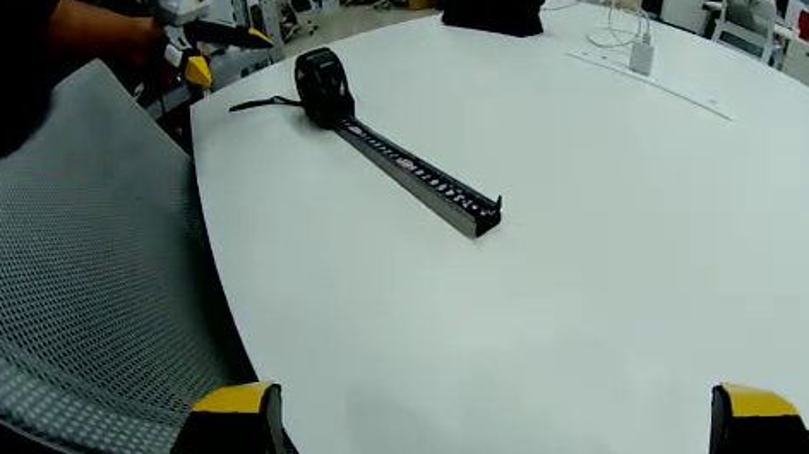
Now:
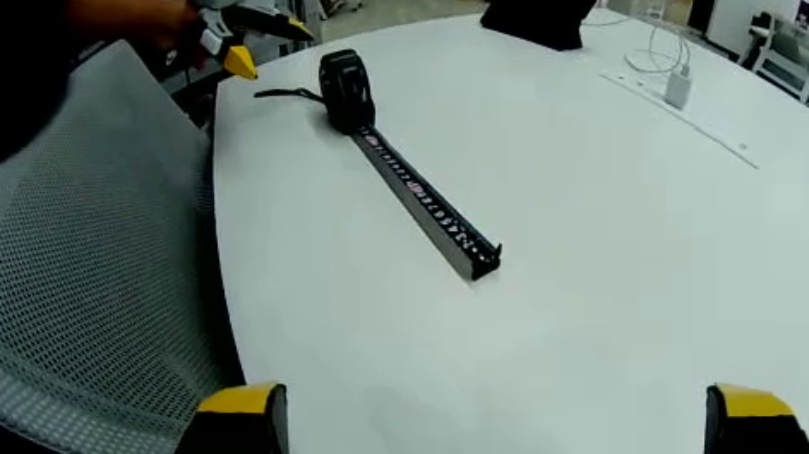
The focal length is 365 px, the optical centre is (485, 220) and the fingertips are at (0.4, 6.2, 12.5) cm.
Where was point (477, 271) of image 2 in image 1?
[481, 226]
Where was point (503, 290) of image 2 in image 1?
[507, 242]
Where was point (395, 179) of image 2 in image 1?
[383, 160]
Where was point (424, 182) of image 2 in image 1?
[413, 157]
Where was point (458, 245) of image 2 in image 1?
[458, 206]
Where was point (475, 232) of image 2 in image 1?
[473, 192]
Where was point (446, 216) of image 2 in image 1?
[441, 183]
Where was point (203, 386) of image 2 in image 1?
[209, 381]
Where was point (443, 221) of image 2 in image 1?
[438, 187]
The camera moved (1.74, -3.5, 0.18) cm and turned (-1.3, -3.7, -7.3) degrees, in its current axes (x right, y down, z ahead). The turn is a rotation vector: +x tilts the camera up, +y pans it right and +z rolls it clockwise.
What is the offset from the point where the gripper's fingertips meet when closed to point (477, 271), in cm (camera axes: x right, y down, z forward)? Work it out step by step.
In image 1: (481, 226)
Lens distortion: small
Without the rotation = (481, 226) rotated by (1.3, 3.7, 7.3) degrees = (504, 219)
Disparity in y = 219 - 271 = -52 px
Pixels from centre = 219 - 220 = -1 px
Depth = (focal length * move down - pixels from centre * move ahead) / disparity = (365 * (-3.5) - (-1) * 0.18) / (-52) = (-1277.5 - (-0.18)) / (-52) = -1277.32 / (-52) = 24.6 cm
Right of the camera = (x - centre x) * depth / focal length = (477 - 485) * 24.6 / 365 = -0.5 cm
Down from the camera = (y - centre y) * depth / focal length = (271 - 220) * 24.6 / 365 = 3.4 cm
Offset = (right, down, depth) - fingertips = (-0.5, 3.4, 24.6) - (0.4, 6.2, 12.5) = (-0.9, -2.8, 12.1) cm
If I closed now, would that point be between the fingertips? no
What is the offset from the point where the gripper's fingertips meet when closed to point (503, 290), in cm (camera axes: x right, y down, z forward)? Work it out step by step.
In image 1: (507, 242)
Lens distortion: small
Without the rotation = (507, 242) rotated by (1.3, 3.7, 7.3) degrees = (528, 238)
Disparity in y = 238 - 290 = -52 px
Pixels from centre = 238 - 220 = 18 px
Depth = (focal length * move down - pixels from centre * move ahead) / disparity = (365 * (-3.5) - 18 * 0.18) / (-52) = (-1277.5 - 3.24) / (-52) = -1280.74 / (-52) = 24.6 cm
Right of the camera = (x - centre x) * depth / focal length = (503 - 485) * 24.6 / 365 = 1.2 cm
Down from the camera = (y - centre y) * depth / focal length = (290 - 220) * 24.6 / 365 = 4.7 cm
Offset = (right, down, depth) - fingertips = (1.2, 4.7, 24.6) - (0.4, 6.2, 12.5) = (0.8, -1.5, 12.1) cm
If I closed now, would that point be between the fingertips? no
